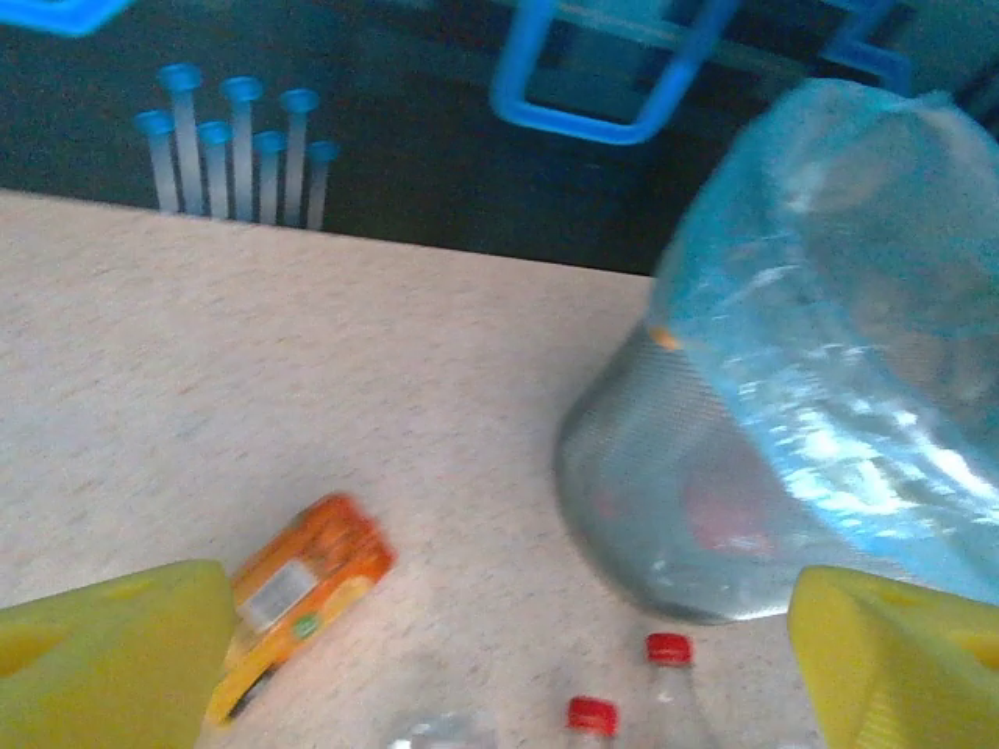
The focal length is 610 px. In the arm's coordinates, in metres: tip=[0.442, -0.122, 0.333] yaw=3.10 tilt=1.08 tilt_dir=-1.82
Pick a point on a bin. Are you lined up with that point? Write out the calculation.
Bin: at (656, 500)
Going straight down, the gripper lands at: (314, 716)
Error right in the picture ≈ 0.163 m
Error up in the picture ≈ 0.109 m
Picture right, in the arm's axes = (cos(yaw), sin(yaw)) = (cos(3.10), sin(3.10)) = (-0.999, 0.042)
Picture up, in the arm's axes = (-sin(yaw), cos(yaw)) = (-0.042, -0.999)
Move = error right × picture right + error up × picture up = 0.163 × (-0.999, 0.042) + 0.109 × (-0.042, -0.999) = (-0.167, -0.102) m
Goal = tip + move = (0.442, -0.122) + (-0.167, -0.102) = (0.275, -0.224) m
Length of the move = √((-0.167)² + (-0.102)²) = 0.196 m
Lined up (within 0.02 m)? 0.196 ≥ 0.02, so no
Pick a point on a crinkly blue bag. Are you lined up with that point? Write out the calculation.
Crinkly blue bag: at (843, 312)
Going straight down, the gripper lands at: (314, 716)
Error right in the picture ≈ 0.139 m
Error up in the picture ≈ 0.116 m
Picture right, in the arm's axes = (cos(yaw), sin(yaw)) = (cos(3.10), sin(3.10)) = (-0.999, 0.042)
Picture up, in the arm's axes = (-sin(yaw), cos(yaw)) = (-0.042, -0.999)
Move = error right × picture right + error up × picture up = 0.139 × (-0.999, 0.042) + 0.116 × (-0.042, -0.999) = (-0.144, -0.110) m
Goal = tip + move = (0.442, -0.122) + (-0.144, -0.110) = (0.298, -0.232) m
Length of the move = √((-0.144)² + (-0.110)²) = 0.181 m
Lined up (within 0.02 m)? 0.181 ≥ 0.02, so no
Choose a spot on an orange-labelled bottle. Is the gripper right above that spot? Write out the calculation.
Orange-labelled bottle: at (297, 585)
Going straight down, the gripper lands at: (314, 716)
Error right in the picture ≈ -0.024 m
Error up in the picture ≈ 0.057 m
Picture right, in the arm's axes = (cos(yaw), sin(yaw)) = (cos(3.10), sin(3.10)) = (-0.999, 0.042)
Picture up, in the arm's axes = (-sin(yaw), cos(yaw)) = (-0.042, -0.999)
Move = error right × picture right + error up × picture up = -0.024 × (-0.999, 0.042) + 0.057 × (-0.042, -0.999) = (0.022, -0.058) m
Goal = tip + move = (0.442, -0.122) + (0.022, -0.058) = (0.464, -0.180) m
Length of the move = √(0.022² + (-0.058)²) = 0.062 m
Lined up (within 0.02 m)? 0.062 ≥ 0.02, so no
